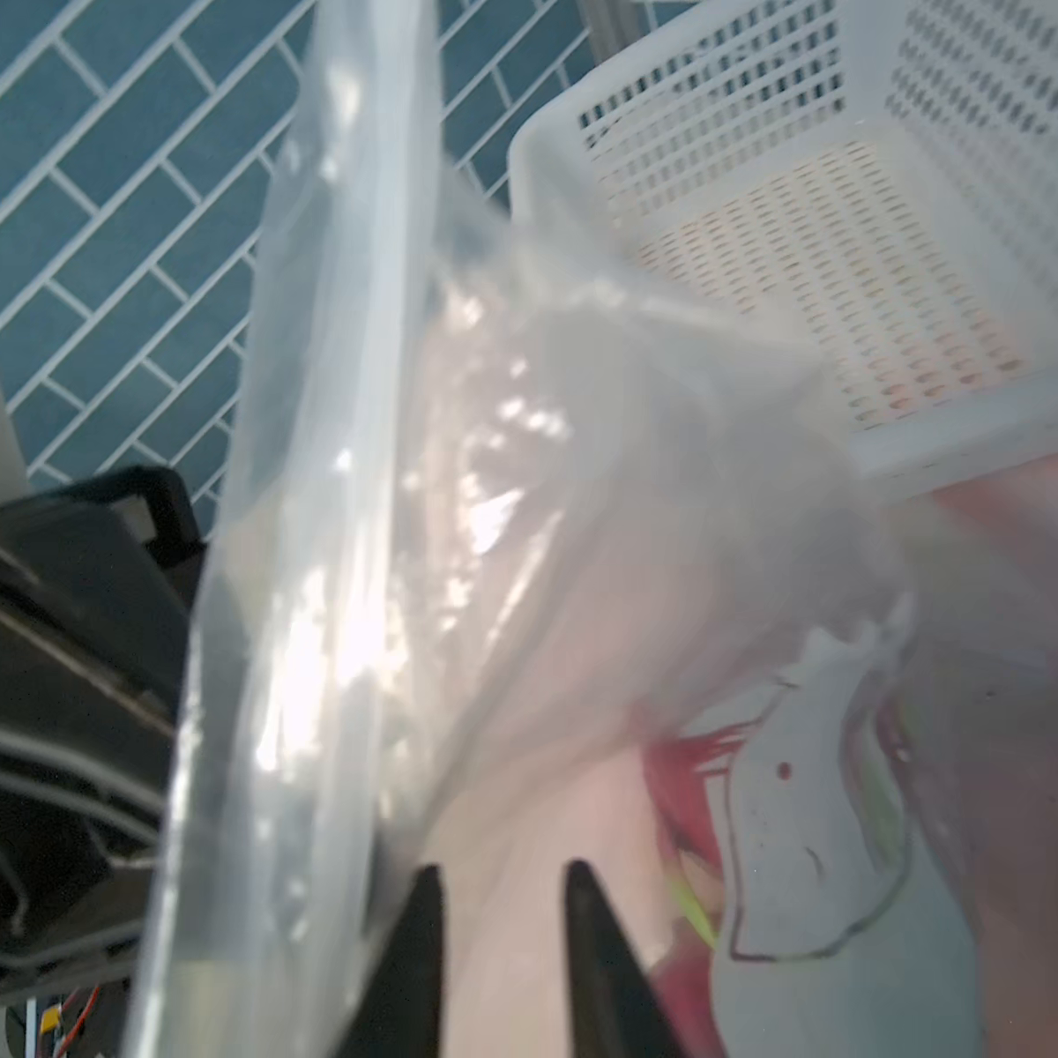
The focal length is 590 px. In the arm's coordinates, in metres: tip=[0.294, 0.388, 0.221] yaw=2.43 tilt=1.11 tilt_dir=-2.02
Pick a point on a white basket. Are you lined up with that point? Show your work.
White basket: pixel (1024, 192)
Going straight down, the gripper lands at: (726, 942)
Gap right in the image ≈ 0.211 m
Gap up in the image ≈ 0.293 m
Image right, in the arm's axes = (cos(yaw), sin(yaw)) = (cos(2.43), sin(2.43)) = (-0.757, 0.653)
Image up, in the arm's axes = (-sin(yaw), cos(yaw)) = (-0.653, -0.757)
Move = gap right × image right + gap up × image up = 0.211 × (-0.757, 0.653) + 0.293 × (-0.653, -0.757) = (-0.351, -0.084) m
New position = tip + move = (0.294, 0.388) + (-0.351, -0.084) = (-0.057, 0.304) m
Length of the move = √((-0.351)² + (-0.084)²) = 0.361 m
Lined up (within 0.02 m)? 0.361 ≥ 0.02, so no
